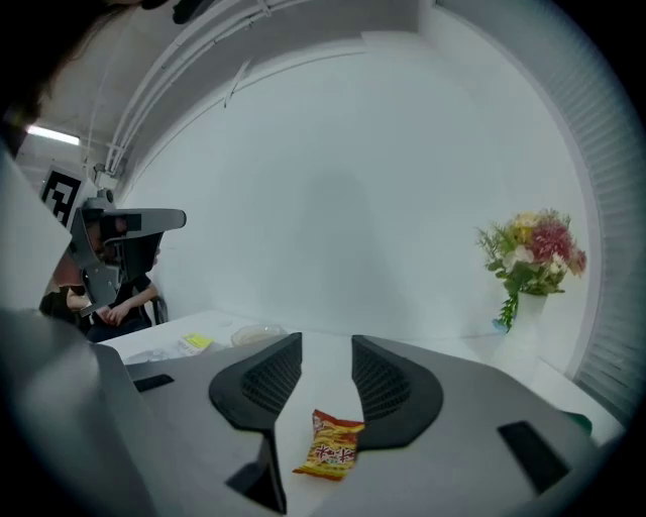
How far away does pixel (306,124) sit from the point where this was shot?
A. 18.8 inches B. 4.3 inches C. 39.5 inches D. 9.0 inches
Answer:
A.
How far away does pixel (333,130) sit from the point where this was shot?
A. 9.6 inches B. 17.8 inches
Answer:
B.
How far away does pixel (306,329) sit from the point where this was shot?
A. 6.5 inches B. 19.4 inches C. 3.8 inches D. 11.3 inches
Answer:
B.
